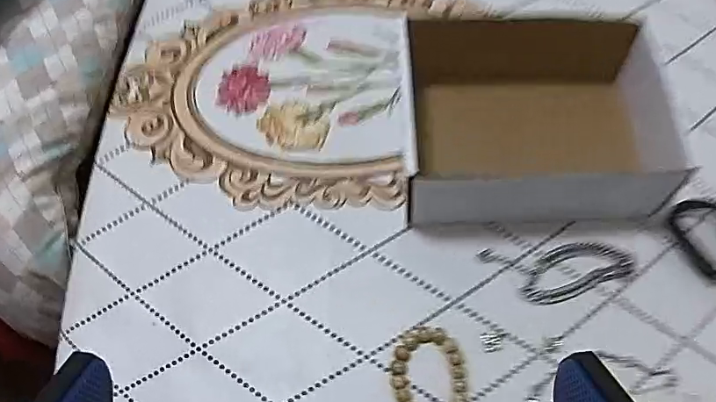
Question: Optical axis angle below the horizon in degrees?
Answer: 65

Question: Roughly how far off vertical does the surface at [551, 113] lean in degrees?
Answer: 90

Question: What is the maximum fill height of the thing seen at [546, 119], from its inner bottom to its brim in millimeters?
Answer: 63

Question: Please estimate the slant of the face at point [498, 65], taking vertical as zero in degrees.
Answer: 5

